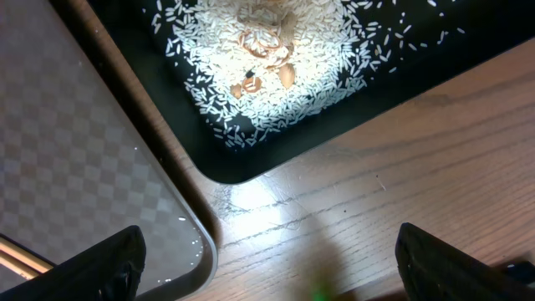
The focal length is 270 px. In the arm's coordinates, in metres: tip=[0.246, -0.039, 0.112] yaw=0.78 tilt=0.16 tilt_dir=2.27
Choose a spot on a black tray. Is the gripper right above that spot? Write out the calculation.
Black tray: at (495, 21)
Spot straight below the gripper: (263, 166)
Error right in the picture ≈ 0.157 m
Error up in the picture ≈ 0.096 m
Picture right, in the arm's axes = (cos(yaw), sin(yaw)) = (cos(0.78), sin(0.78)) = (0.711, 0.703)
Picture up, in the arm's axes = (-sin(yaw), cos(yaw)) = (-0.703, 0.711)
Move = error right * picture right + error up * picture up = 0.157 * (0.711, 0.703) + 0.096 * (-0.703, 0.711) = (0.044, 0.179) m
Target = tip + move = (0.246, -0.039) + (0.044, 0.179) = (0.290, 0.140) m
Distance to move = sqrt(0.044^2 + 0.179^2) = 0.184 m
Lined up (within 0.02 m)? 0.184 >= 0.02, so no
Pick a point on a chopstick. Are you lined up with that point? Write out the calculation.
Chopstick: at (25, 256)
Spot straight below the gripper: (263, 166)
Error right in the picture ≈ -0.214 m
Error up in the picture ≈ -0.100 m
Picture right, in the arm's axes = (cos(yaw), sin(yaw)) = (cos(0.78), sin(0.78)) = (0.711, 0.703)
Picture up, in the arm's axes = (-sin(yaw), cos(yaw)) = (-0.703, 0.711)
Move = error right * picture right + error up * picture up = -0.214 * (0.711, 0.703) + (-0.100) * (-0.703, 0.711) = (-0.082, -0.222) m
Target = tip + move = (0.246, -0.039) + (-0.082, -0.222) = (0.164, -0.261) m
Distance to move = sqrt((-0.082)^2 + (-0.222)^2) = 0.237 m
Lined up (within 0.02 m)? 0.237 >= 0.02, so no
